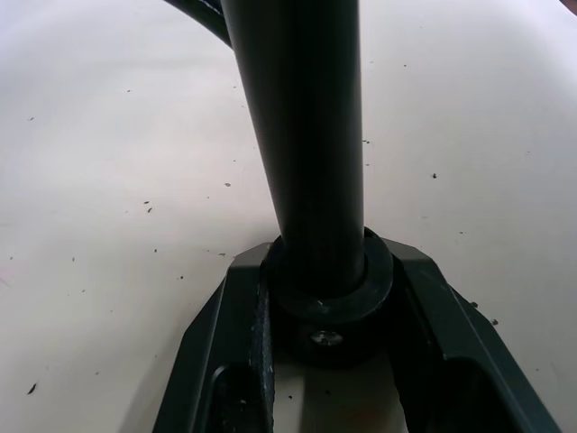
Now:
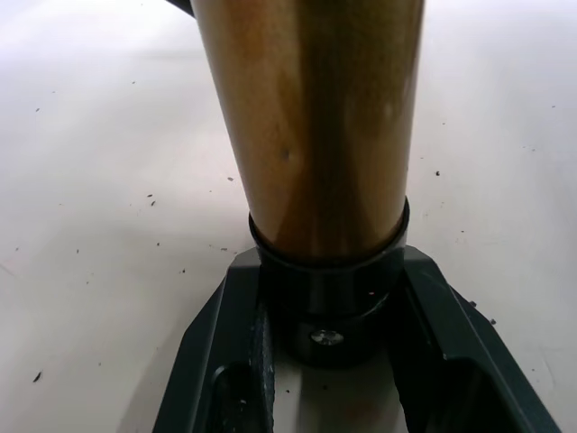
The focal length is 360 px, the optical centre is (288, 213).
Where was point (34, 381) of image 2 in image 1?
[29, 393]
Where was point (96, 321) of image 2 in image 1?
[93, 330]
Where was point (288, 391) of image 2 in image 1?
[290, 397]
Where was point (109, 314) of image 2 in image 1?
[106, 322]
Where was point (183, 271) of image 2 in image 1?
[181, 277]
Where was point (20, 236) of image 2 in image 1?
[14, 245]
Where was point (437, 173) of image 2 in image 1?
[434, 176]
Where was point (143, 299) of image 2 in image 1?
[141, 307]
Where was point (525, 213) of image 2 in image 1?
[522, 214]
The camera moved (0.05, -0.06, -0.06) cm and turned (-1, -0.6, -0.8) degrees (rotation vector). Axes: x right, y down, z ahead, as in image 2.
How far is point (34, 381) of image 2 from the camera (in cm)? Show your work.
In image 1: (29, 393)
Lens distortion: small
Without the rotation = (29, 393) rotated by (1, 0.6, 0.8) degrees = (34, 380)
Disparity in y = 380 - 381 = -1 px, too small to triangulate
Depth ~ 9.0 cm
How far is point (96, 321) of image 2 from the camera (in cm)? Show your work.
In image 1: (93, 330)
Lens distortion: small
Without the rotation = (93, 330) rotated by (1, 0.6, 0.8) degrees = (97, 320)
Disparity in x = 97 - 96 = 1 px, too small to triangulate
Depth ~ 9.9 cm
